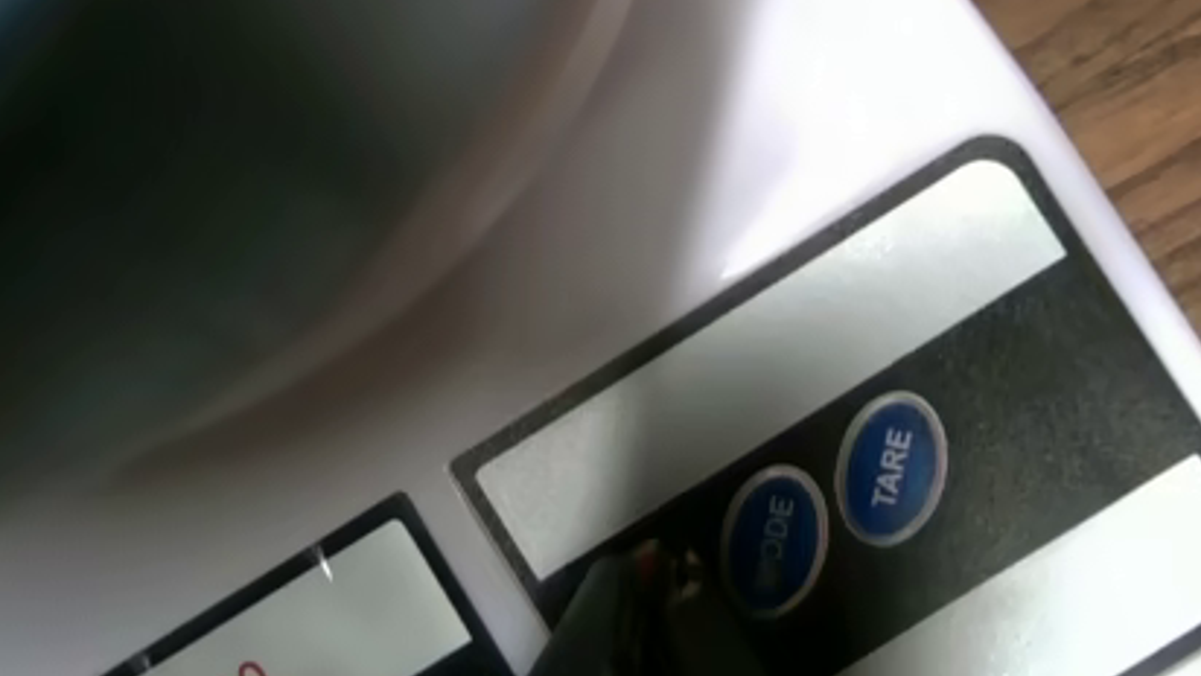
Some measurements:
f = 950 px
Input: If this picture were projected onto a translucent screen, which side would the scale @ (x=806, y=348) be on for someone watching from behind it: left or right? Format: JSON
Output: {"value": "left"}
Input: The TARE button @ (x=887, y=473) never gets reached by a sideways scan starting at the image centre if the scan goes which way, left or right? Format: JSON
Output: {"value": "left"}
